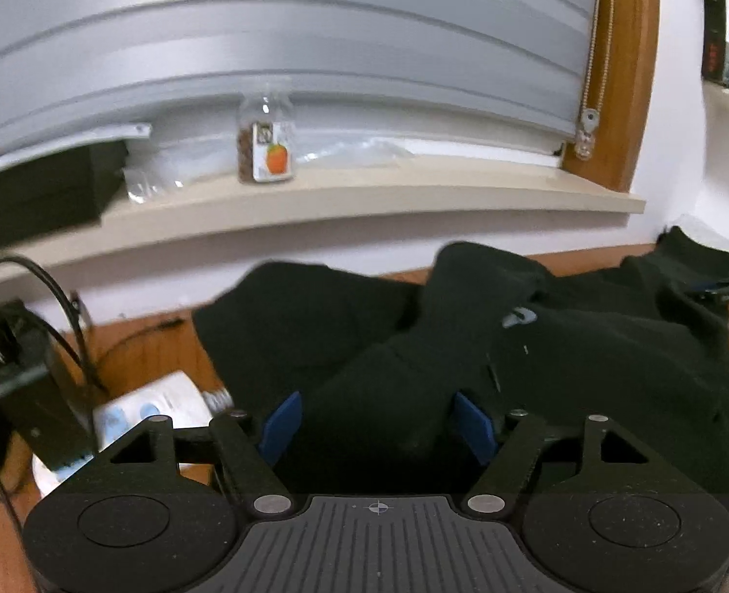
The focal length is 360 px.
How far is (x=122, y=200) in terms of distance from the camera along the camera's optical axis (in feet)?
0.754

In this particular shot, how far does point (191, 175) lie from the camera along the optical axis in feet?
0.846

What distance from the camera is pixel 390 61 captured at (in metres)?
0.326

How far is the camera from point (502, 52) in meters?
0.367

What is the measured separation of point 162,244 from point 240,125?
0.122m

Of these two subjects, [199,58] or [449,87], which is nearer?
[199,58]

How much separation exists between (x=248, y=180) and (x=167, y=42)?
6.34 inches

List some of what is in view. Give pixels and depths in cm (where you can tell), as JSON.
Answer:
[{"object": "clear jar", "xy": [267, 139]}, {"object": "black garment", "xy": [541, 360]}, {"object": "windowsill", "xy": [370, 204], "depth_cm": 29.7}, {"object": "wooden table", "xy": [141, 351], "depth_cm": 26.3}, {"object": "small grey tag", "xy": [519, 316]}, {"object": "white printed packet", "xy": [151, 407]}]

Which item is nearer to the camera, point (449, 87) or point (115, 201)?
point (115, 201)

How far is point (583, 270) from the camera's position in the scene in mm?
476

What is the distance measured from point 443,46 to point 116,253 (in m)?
0.397

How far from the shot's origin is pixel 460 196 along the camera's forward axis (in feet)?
1.081

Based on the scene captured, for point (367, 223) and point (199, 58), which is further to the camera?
point (367, 223)

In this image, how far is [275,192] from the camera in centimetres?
25.7

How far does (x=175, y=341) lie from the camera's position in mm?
279

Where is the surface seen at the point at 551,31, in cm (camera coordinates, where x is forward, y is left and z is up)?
(37.0, -26.4, 38.7)

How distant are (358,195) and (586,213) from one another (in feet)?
1.382

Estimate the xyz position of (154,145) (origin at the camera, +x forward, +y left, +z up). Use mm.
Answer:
(266, 188, 134)
